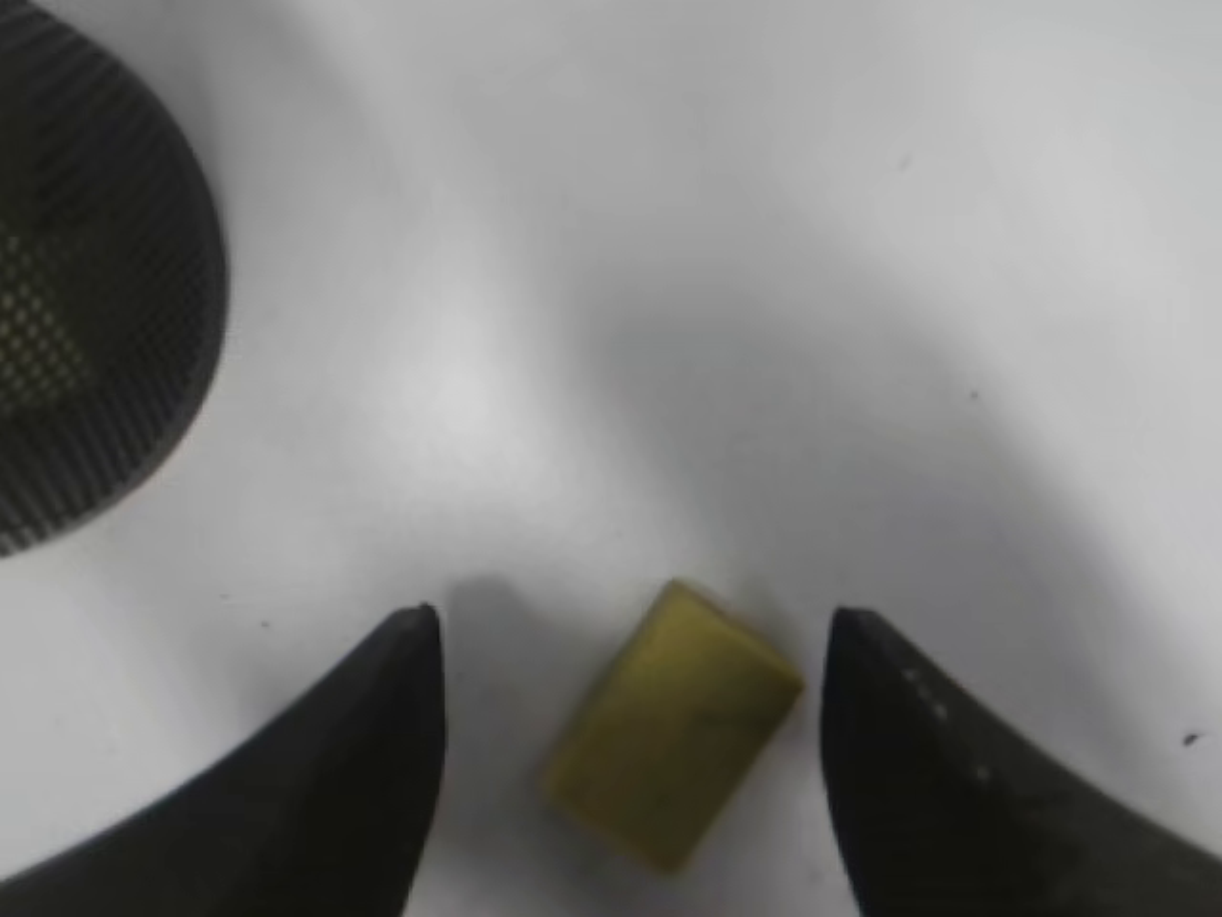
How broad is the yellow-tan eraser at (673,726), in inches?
About 0.9 inches
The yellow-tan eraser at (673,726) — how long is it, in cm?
About 3.5 centimetres
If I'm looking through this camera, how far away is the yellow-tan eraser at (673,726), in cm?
About 12.9 centimetres
